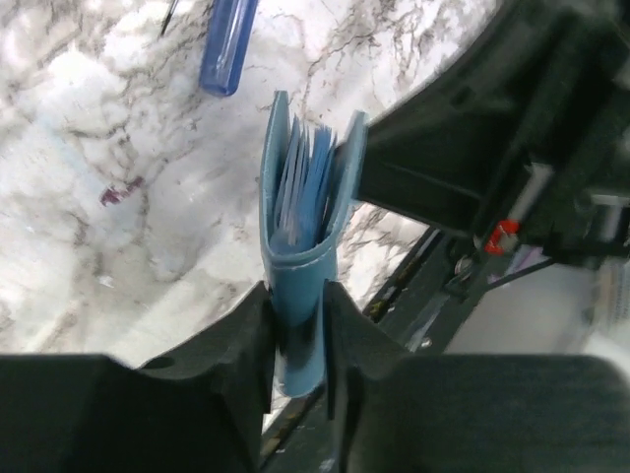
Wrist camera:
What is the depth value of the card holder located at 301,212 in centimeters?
The estimated depth of the card holder located at 301,212 from the camera is 10.7 cm.
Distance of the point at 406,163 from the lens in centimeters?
Looking through the camera, the point at 406,163 is about 17.4 cm away.
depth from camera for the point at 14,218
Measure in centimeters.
Along the camera's viewing axis, the point at 14,218 is 18.3 cm out.
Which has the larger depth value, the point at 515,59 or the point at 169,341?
Between the point at 515,59 and the point at 169,341, the one lying at greater depth is the point at 169,341.
